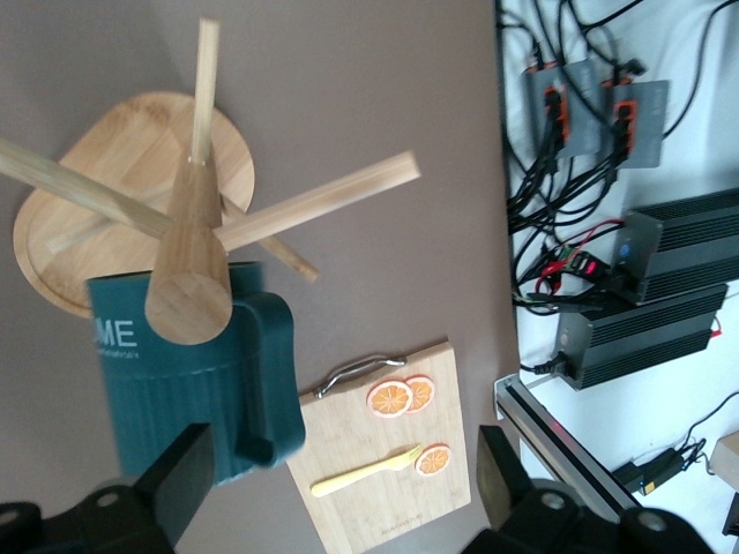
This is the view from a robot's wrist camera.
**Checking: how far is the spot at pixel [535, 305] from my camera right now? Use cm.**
Depth: 57.5 cm.

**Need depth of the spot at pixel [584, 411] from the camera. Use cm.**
Depth: 75.1 cm.

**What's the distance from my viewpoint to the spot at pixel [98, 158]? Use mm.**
About 349 mm.

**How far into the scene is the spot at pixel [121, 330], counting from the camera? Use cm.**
Roughly 16.9 cm.

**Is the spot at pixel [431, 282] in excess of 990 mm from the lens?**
Nope.

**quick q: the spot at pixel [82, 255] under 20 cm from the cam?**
Nope.

